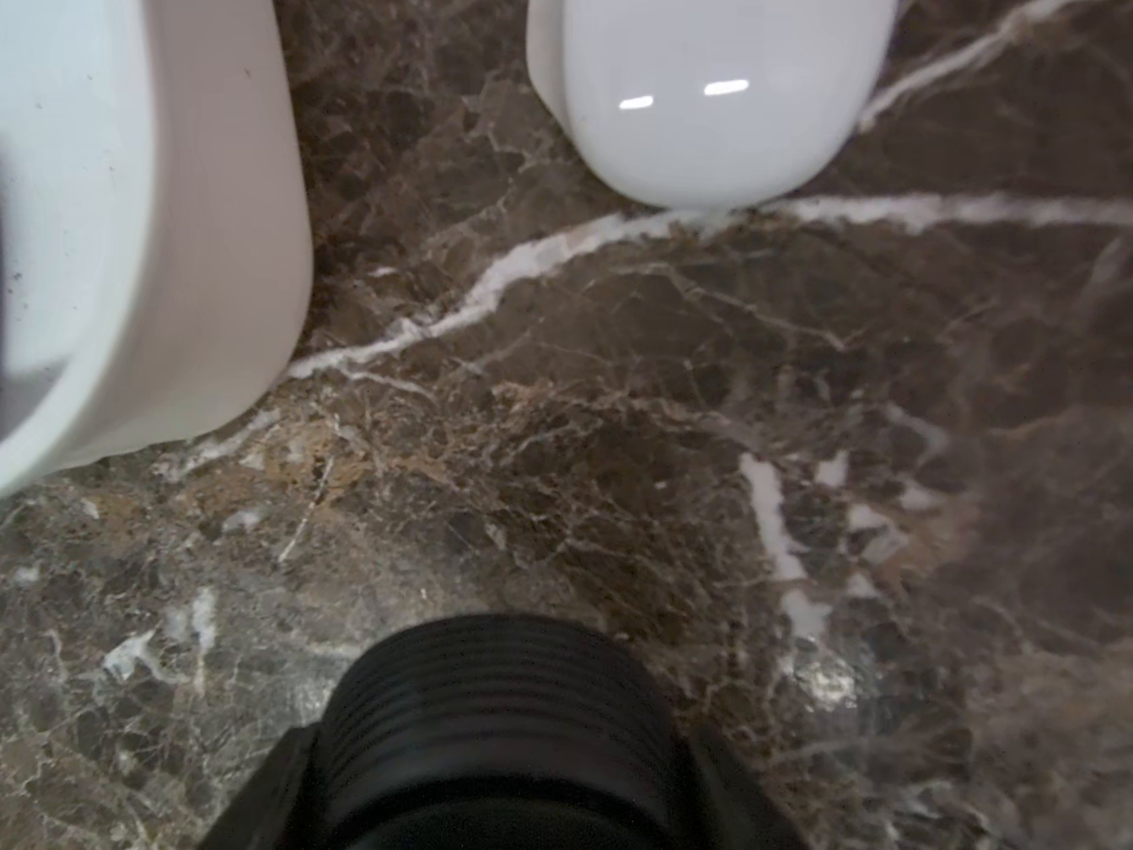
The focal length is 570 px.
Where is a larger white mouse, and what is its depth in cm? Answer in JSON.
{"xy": [705, 42], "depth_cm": 9.6}
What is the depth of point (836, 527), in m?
0.119
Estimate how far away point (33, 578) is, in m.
0.173
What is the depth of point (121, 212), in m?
0.079
